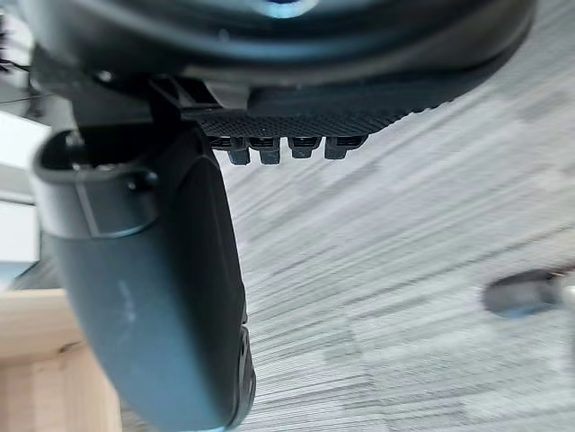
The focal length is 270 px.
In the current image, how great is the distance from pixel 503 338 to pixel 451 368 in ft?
0.36

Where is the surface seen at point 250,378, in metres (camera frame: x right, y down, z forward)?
(-0.014, 0.055, 0.093)

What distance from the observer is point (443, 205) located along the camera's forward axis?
56.4cm

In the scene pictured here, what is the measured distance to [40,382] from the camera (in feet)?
2.99

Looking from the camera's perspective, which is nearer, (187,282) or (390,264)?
(187,282)

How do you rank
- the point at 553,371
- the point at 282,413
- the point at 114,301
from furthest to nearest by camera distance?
the point at 282,413
the point at 553,371
the point at 114,301

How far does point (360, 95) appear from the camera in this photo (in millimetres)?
55

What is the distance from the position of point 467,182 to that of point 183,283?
623mm

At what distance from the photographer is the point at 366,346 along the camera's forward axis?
62.2cm

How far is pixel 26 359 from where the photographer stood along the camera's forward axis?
2.978 feet

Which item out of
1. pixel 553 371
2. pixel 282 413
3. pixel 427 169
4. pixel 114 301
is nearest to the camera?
pixel 114 301

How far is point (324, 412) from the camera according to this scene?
0.66 metres

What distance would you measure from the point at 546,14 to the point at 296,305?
0.83 m

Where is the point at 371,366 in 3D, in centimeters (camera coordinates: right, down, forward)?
(18.0, 33.5, 61.0)

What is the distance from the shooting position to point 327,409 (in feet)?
2.15

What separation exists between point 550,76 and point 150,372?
0.73 meters

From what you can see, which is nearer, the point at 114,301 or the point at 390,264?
the point at 114,301

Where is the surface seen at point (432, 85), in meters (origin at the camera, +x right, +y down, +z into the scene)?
(0.027, -0.026, 0.053)

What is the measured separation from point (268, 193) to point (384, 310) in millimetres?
466

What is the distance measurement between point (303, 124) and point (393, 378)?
66.3 cm

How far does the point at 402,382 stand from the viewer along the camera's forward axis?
571mm

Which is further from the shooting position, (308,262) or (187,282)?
(308,262)

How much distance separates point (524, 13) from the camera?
5.2 cm
